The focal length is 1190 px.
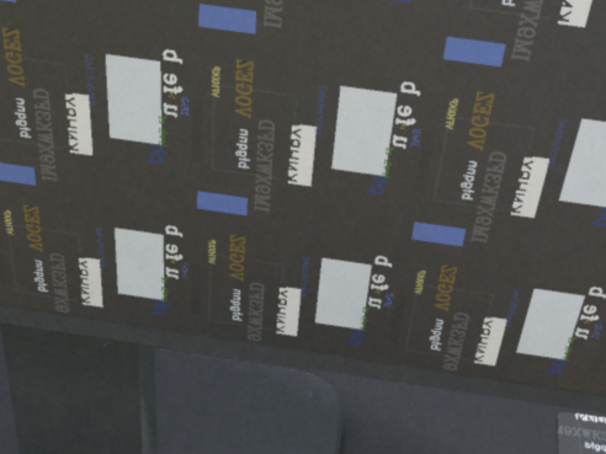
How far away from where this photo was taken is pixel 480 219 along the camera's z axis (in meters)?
0.379

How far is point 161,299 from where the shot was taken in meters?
0.425

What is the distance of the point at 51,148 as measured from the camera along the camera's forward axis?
15.11 inches

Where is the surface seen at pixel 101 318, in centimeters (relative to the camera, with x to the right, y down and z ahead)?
(-7.4, 3.3, 43.6)

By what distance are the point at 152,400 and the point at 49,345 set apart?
0.063m

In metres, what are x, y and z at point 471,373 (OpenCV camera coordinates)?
(0.061, 0.053, 0.428)

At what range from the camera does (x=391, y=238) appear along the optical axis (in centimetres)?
39.0

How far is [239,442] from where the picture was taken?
541mm

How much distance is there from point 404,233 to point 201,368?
212 mm

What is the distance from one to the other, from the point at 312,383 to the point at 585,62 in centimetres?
27.5

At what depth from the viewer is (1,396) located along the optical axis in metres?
0.551

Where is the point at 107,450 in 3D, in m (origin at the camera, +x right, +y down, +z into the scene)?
(-0.083, 0.096, 0.508)

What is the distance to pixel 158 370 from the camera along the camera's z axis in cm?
56.8

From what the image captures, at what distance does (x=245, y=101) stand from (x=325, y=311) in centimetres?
9.2

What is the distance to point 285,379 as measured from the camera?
57.0cm

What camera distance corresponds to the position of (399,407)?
575mm
